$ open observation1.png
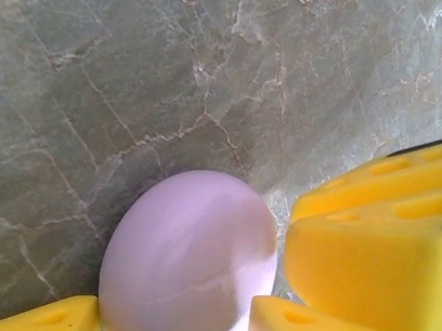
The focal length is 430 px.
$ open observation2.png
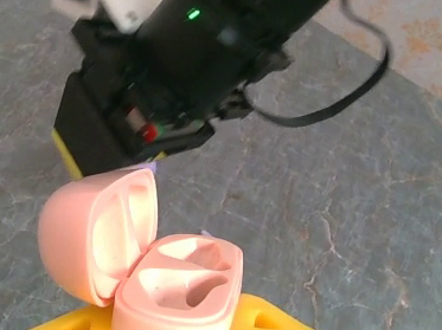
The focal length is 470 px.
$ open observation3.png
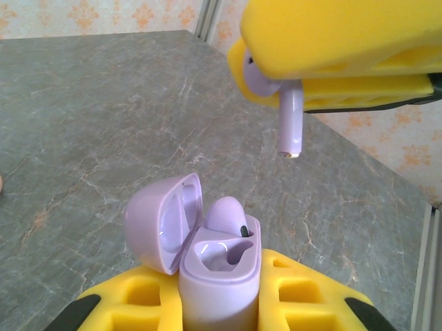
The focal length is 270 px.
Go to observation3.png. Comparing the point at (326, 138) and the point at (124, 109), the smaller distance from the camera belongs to the point at (124, 109).
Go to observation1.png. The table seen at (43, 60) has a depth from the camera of 7.5 centimetres.
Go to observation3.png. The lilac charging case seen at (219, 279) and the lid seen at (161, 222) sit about 1.8 centimetres from each other.
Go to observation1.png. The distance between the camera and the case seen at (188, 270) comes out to 8.8 centimetres.
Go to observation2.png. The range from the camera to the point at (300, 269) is 37.6 centimetres.
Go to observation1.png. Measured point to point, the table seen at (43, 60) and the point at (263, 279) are 7.0 centimetres apart.
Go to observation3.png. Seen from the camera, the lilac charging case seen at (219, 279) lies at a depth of 6.0 centimetres.
